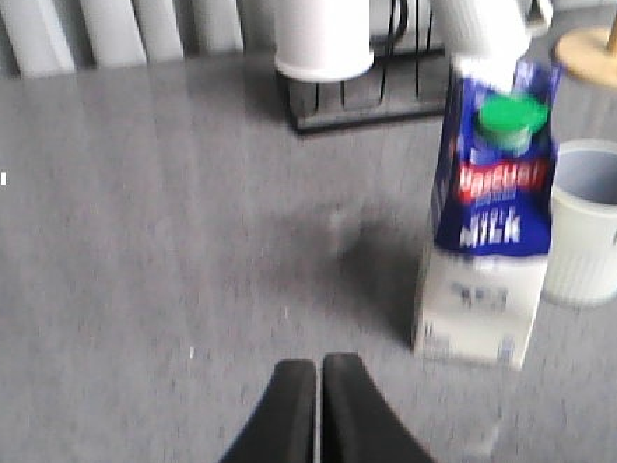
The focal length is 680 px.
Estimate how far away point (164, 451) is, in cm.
42.4
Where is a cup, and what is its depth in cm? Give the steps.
Position in the image: (607, 185)
Edge pixels: (586, 304), (616, 145)
Apparent span = √((616 − 586)² + (304 − 145)²) = 162 px
Real span ≈ 12.0 cm
Distance from the camera = focal length × real span ÷ apparent span = 680 × 12.0 ÷ 162 = 50.4 cm
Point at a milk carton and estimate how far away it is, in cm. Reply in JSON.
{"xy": [483, 266], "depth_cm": 40.7}
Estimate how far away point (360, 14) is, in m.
0.60
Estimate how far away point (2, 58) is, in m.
0.78
